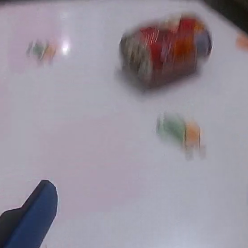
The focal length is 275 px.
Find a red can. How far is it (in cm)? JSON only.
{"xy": [167, 51], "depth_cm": 26.3}
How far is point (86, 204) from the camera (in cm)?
19.6
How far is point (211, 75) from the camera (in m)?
0.33
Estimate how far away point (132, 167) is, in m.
0.23
